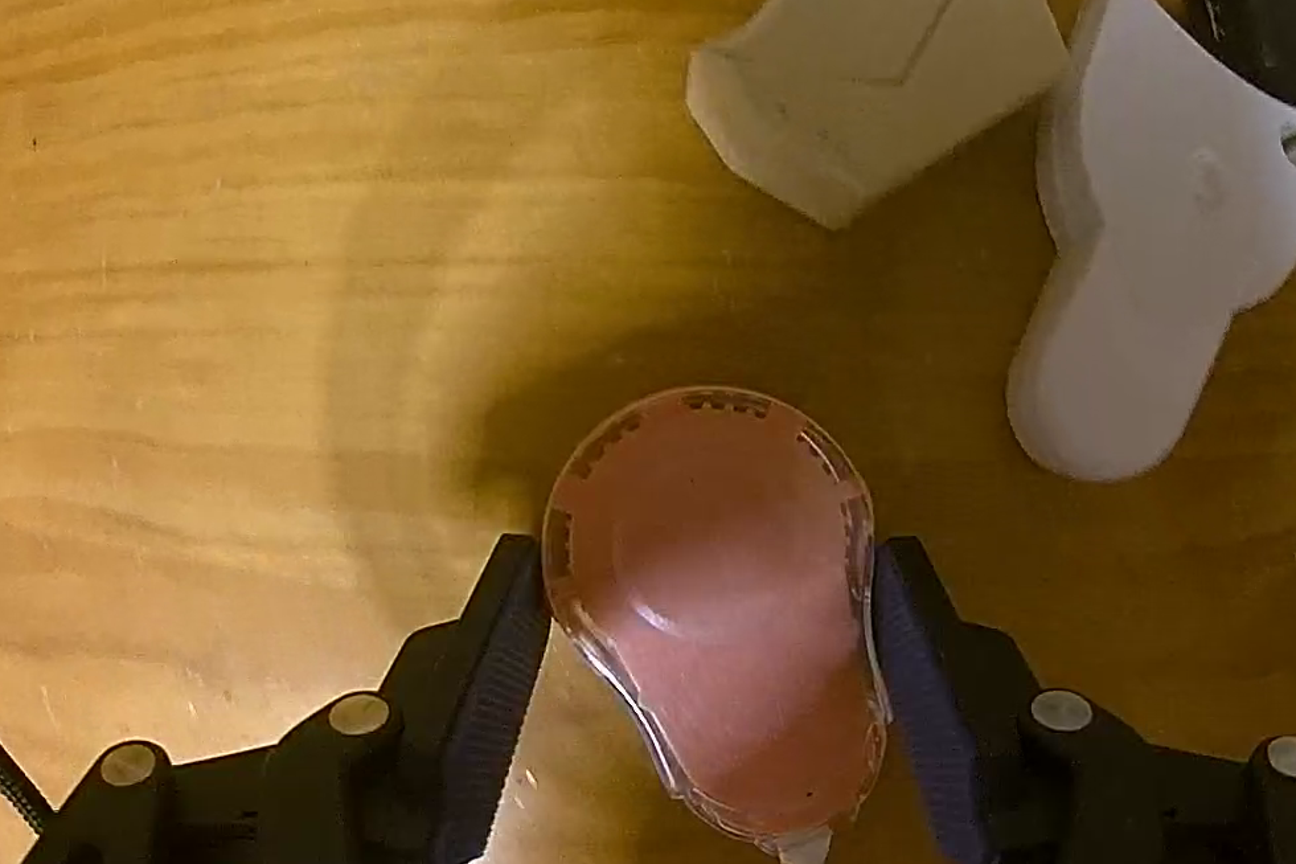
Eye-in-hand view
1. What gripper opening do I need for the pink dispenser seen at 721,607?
4.0 cm
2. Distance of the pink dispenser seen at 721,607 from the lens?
10.5 cm
